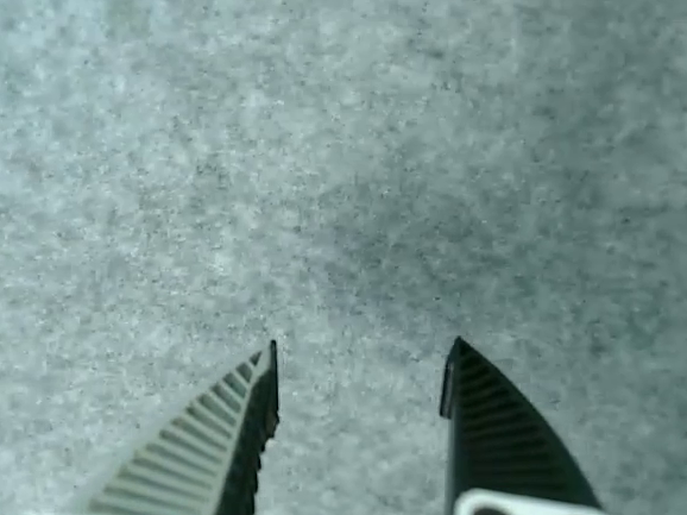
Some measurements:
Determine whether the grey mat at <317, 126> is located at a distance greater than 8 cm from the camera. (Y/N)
Y
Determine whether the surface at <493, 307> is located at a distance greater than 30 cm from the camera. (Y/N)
N
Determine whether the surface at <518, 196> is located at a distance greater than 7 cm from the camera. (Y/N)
Y
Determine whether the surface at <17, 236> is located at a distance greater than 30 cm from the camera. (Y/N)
N
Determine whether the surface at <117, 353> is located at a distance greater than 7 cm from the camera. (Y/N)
Y
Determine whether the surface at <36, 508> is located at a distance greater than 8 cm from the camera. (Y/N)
Y
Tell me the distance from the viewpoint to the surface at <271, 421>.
I'd say 11.3 cm.
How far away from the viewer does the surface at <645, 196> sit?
About 13.7 cm.
